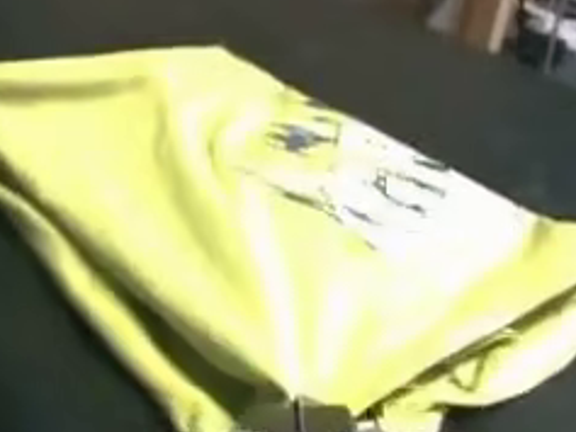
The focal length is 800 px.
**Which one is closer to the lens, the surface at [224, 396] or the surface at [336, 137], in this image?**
the surface at [224, 396]

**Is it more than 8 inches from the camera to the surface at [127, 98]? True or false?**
true

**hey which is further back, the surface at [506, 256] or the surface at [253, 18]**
the surface at [253, 18]

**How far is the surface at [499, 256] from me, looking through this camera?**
12.6 inches

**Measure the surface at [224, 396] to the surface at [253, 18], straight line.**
19.0 inches

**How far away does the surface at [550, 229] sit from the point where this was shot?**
13.2 inches

